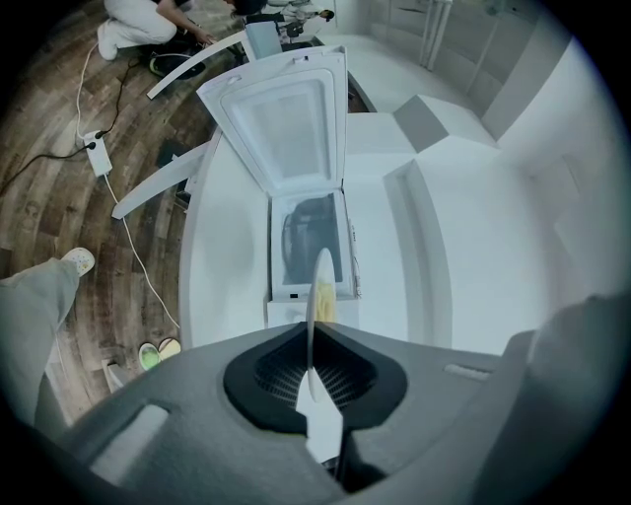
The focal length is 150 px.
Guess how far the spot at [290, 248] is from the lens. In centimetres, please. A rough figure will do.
approx. 47 centimetres
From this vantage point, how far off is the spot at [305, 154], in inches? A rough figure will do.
approx. 13 inches
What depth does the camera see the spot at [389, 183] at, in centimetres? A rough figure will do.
approx. 82 centimetres
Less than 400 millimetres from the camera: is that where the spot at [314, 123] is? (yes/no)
yes
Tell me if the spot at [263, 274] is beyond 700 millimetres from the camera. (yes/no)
no
